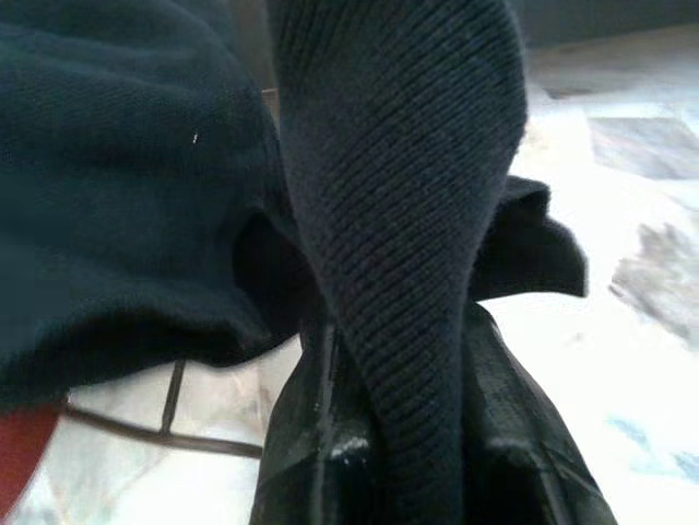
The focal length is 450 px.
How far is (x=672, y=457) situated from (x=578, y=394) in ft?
0.501

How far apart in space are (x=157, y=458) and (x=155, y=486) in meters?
0.048

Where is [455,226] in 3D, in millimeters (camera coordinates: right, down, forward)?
(13, -5, 56)

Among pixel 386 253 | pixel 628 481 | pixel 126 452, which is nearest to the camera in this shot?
pixel 386 253

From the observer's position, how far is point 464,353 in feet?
0.209

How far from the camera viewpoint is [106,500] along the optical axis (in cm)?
79.1

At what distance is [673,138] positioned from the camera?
1128mm

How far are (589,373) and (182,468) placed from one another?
2.483 ft

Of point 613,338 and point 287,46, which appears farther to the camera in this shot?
point 613,338

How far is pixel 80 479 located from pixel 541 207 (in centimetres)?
100.3

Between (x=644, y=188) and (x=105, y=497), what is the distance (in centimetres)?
130.9

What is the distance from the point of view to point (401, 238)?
0.055m

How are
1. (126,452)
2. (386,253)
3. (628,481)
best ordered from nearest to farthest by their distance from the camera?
(386,253) → (628,481) → (126,452)

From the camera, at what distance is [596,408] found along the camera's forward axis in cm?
75.1

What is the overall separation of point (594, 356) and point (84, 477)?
0.976m

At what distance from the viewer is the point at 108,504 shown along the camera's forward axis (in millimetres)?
787

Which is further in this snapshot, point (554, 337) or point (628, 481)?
point (554, 337)

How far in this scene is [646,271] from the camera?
899 mm

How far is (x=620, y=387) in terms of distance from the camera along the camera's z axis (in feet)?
2.517

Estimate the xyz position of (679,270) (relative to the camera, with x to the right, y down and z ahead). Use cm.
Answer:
(66.6, 1.0, 88.8)

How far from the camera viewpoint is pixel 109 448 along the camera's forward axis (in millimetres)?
853

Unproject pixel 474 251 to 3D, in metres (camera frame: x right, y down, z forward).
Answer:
(0.017, -0.002, 0.060)
